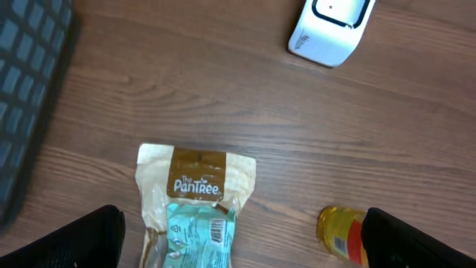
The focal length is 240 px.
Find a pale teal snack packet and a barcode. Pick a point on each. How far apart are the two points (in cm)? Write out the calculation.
Pale teal snack packet: at (201, 229), depth ≈ 27.0 cm
Barcode: at (217, 222), depth ≈ 27.1 cm
Offset in the image plane ≈ 2.0 cm
Depth offset = 27.1 − 27.0 = 0.1 cm
Straight-line distance = √(offset in the image plane² + depth offset²) = √(2.0² + 0.1²) = 2.0 cm
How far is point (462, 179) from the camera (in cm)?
37.7
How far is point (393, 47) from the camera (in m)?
0.406
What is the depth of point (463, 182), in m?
0.376
